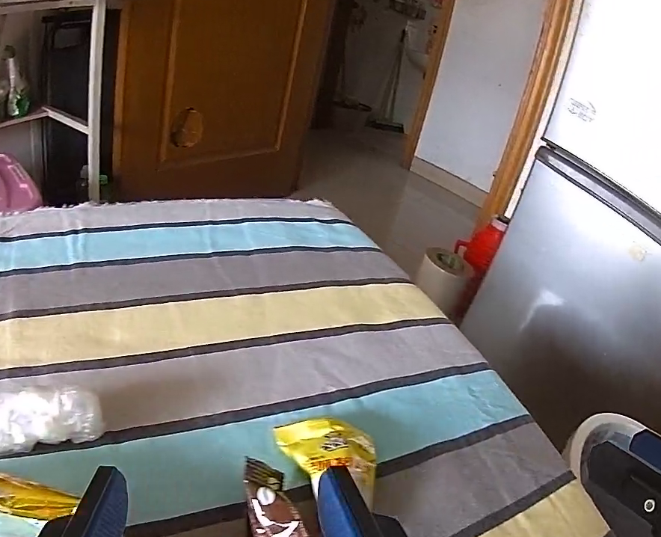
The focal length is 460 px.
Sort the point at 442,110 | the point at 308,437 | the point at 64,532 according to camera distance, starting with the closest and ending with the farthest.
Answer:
the point at 64,532 < the point at 308,437 < the point at 442,110

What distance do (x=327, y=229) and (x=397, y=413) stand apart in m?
0.222

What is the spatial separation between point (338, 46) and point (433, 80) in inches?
30.64

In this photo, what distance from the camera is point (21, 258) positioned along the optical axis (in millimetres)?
284

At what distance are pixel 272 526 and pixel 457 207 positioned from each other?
2394mm

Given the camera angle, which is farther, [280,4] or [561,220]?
[280,4]

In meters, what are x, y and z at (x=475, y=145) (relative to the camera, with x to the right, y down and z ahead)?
(0.838, -0.709, 2.460)

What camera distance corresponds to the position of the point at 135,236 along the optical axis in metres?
0.345

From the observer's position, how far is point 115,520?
8.6cm

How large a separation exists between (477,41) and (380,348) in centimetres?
249.0

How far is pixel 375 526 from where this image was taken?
0.086m

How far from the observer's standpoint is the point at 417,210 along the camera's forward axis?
214.7 centimetres

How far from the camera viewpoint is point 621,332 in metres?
0.702

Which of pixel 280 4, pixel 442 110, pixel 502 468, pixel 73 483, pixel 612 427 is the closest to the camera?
pixel 73 483

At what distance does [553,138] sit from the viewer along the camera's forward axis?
724 millimetres

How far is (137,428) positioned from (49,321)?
0.327 ft

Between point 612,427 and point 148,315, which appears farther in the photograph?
point 612,427

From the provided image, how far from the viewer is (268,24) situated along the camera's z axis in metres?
1.313

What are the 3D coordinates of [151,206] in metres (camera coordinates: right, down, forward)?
(-0.159, -0.060, 0.395)

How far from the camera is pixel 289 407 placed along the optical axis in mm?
238

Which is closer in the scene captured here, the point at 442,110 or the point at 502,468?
the point at 502,468

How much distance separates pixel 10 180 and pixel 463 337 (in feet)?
2.993

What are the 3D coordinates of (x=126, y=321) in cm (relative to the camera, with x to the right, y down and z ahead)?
(-12.3, 3.1, 25.9)
